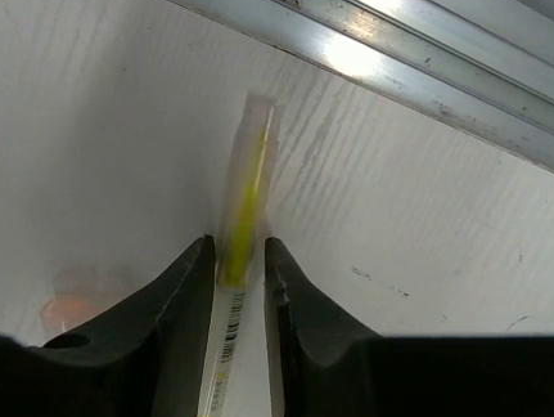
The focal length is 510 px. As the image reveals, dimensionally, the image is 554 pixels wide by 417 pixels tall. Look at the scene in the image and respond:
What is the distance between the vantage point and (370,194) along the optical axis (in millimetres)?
153

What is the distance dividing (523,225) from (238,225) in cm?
9.5

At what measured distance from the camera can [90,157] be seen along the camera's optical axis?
0.133 m

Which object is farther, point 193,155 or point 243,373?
point 243,373

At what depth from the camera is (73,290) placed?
146mm

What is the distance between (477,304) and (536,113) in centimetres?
6.9

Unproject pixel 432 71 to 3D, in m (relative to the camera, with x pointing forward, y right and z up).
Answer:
(0.162, 0.050, 0.044)

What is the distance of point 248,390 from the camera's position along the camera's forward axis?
0.560ft

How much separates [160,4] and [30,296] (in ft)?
0.296

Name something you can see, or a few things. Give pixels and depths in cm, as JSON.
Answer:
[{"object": "yellow pen", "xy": [248, 167], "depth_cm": 14.2}]

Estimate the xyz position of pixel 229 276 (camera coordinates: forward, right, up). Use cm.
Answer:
(15.1, -1.4, -2.0)

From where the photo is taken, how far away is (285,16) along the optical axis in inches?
5.64

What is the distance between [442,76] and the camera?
0.163 m

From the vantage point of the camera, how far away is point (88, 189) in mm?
136

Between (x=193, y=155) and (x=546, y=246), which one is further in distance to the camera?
(x=546, y=246)

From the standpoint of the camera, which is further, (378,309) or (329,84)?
(378,309)

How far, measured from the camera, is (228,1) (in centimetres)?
13.7

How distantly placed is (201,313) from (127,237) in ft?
0.104
